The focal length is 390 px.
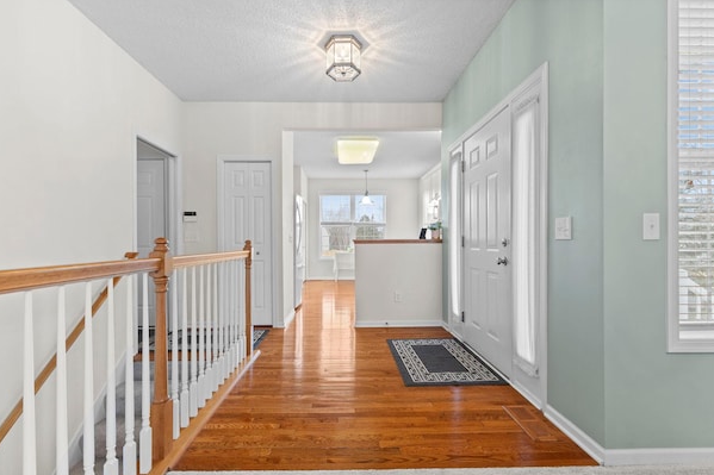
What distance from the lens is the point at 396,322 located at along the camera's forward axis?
4605 mm

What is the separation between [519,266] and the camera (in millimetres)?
2639

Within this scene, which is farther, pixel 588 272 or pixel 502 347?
pixel 502 347

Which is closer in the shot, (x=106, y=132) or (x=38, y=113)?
(x=38, y=113)

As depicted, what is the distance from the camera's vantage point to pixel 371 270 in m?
4.61

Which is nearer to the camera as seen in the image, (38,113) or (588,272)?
(588,272)

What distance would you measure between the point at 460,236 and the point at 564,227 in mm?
1906

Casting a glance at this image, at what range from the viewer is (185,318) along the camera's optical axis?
2.19 metres

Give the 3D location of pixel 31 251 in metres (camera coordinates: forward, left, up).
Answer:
(2.25, 1.90, -0.08)

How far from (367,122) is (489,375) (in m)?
3.00

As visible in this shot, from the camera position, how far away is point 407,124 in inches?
181

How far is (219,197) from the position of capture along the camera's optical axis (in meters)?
4.52

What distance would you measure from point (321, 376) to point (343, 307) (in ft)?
9.77

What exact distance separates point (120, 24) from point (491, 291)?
347 centimetres

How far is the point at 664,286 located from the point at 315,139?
16.9 ft

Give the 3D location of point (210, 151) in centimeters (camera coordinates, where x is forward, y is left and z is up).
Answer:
(454, 170, 99)

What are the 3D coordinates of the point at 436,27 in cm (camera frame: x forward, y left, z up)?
(294, -59, 155)

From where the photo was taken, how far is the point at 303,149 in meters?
6.79

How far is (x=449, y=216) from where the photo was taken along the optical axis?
4.31 meters

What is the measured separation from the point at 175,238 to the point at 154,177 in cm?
76

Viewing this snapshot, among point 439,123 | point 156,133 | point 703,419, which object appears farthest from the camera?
point 439,123

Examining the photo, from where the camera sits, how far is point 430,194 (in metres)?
8.57

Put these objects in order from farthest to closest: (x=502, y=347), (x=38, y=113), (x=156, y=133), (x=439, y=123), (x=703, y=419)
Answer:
(x=439, y=123)
(x=156, y=133)
(x=502, y=347)
(x=38, y=113)
(x=703, y=419)
